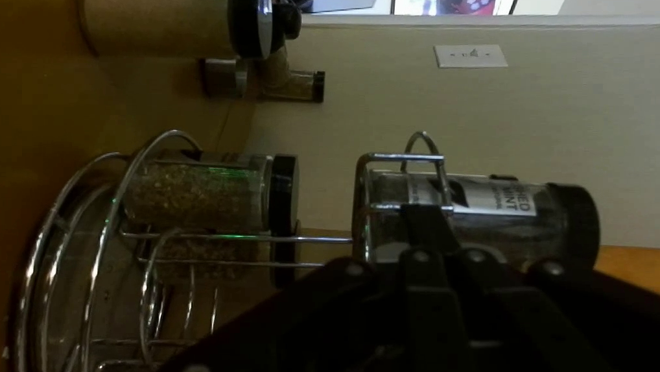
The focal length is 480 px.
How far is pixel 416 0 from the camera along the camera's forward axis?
2.55 metres

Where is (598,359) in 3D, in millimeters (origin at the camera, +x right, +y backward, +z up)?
(46, -81, -30)

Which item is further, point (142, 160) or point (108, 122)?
point (108, 122)

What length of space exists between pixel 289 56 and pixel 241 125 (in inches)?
9.44

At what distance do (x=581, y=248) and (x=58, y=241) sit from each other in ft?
0.72

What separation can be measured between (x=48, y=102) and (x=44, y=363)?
110mm

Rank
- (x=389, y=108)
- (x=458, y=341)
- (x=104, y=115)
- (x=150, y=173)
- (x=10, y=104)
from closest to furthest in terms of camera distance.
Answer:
(x=458, y=341) < (x=10, y=104) < (x=150, y=173) < (x=104, y=115) < (x=389, y=108)

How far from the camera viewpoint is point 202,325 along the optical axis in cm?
33.5

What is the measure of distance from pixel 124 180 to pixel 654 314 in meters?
0.19

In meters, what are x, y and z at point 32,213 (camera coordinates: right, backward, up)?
(-0.125, -0.203, -0.011)

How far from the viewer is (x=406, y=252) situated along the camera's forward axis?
0.424 feet

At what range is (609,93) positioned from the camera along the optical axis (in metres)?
0.68

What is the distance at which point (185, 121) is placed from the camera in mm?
385

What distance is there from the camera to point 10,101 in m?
0.19

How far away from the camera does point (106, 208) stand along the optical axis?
9.76 inches

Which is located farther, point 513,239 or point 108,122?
point 108,122

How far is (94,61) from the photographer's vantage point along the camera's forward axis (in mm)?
249

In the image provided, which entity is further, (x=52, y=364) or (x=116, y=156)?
(x=116, y=156)

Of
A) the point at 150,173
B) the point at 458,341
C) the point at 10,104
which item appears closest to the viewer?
the point at 458,341

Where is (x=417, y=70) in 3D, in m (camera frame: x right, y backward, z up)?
(0.135, -0.730, 0.179)

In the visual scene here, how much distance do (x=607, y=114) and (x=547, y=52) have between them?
0.539 feet

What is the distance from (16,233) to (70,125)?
0.06m

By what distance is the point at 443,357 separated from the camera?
0.271ft
